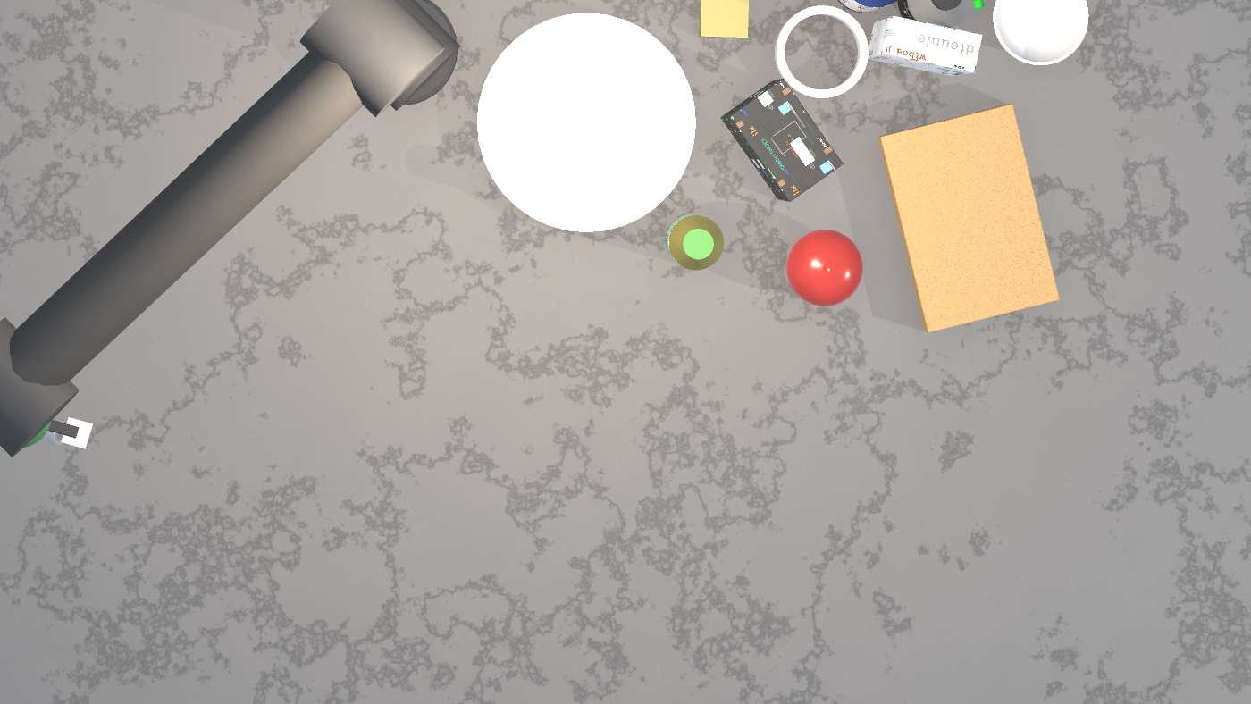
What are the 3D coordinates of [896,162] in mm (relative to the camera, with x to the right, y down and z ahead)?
(272, -191, 3340)

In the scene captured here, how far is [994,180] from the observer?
131.64 inches

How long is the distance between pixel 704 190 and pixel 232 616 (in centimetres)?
64.5

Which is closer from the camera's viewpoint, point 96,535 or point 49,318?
point 49,318

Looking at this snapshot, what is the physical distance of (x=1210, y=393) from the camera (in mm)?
3396

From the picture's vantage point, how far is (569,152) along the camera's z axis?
335.8 centimetres

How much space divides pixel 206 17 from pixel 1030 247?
86.0cm

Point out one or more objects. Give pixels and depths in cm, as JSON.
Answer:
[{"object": "box", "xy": [782, 140], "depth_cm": 320.7}]

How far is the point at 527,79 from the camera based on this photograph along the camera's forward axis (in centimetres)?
334.8

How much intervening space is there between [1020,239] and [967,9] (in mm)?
252

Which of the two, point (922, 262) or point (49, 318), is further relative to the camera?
point (922, 262)

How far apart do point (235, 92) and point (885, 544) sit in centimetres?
80.4

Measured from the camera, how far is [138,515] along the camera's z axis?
11.065 ft

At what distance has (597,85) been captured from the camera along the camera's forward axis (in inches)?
132.06

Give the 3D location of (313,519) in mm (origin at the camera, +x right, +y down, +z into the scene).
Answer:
(-317, 170, 3378)

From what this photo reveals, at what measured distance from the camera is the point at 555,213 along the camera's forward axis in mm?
3349

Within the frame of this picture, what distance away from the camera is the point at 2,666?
337.8 cm
